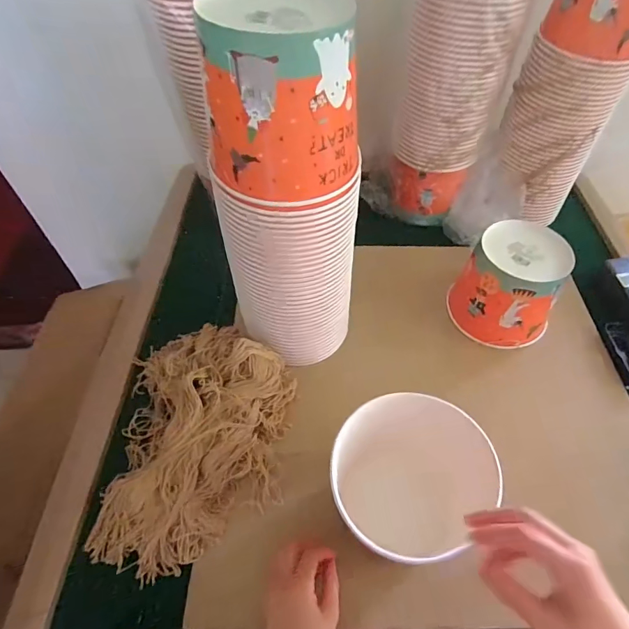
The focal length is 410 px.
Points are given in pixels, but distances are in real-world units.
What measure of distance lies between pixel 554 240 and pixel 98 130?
115.8 cm

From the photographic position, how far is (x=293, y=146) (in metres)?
0.367

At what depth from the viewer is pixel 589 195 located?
835 millimetres

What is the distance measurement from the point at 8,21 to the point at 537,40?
105.3cm

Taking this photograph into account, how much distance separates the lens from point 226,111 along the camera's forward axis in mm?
360

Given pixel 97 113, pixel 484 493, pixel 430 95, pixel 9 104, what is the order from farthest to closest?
pixel 97 113, pixel 9 104, pixel 430 95, pixel 484 493

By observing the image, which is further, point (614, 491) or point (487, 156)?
point (487, 156)

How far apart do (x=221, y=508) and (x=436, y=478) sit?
10.03 inches

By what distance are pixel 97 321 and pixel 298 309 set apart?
0.743 m

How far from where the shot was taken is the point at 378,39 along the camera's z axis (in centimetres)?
78.2

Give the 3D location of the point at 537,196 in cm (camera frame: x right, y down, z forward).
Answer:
(42.0, -21.8, 75.9)

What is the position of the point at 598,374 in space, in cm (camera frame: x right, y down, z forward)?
(42.9, 9.3, 59.0)

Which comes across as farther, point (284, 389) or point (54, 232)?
point (54, 232)

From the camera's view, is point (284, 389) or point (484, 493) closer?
point (484, 493)

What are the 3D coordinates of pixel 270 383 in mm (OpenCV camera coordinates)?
(-58, 96, 551)

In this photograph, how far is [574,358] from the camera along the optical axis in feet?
1.996

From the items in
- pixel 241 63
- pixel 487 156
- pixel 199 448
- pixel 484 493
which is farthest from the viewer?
pixel 487 156

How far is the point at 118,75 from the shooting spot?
3.822 ft

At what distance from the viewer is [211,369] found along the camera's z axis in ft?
1.786

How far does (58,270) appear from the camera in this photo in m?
1.249

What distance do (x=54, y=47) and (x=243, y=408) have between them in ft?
3.427

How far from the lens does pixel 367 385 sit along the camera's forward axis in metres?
0.916

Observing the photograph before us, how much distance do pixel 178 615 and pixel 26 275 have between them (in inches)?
42.41
